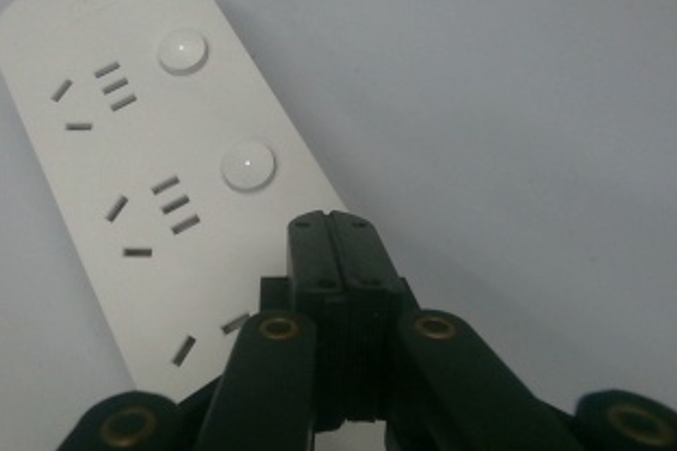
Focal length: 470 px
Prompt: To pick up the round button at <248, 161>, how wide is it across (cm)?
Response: Around 1.4 cm.

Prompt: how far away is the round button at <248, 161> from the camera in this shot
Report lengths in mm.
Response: Around 125 mm.

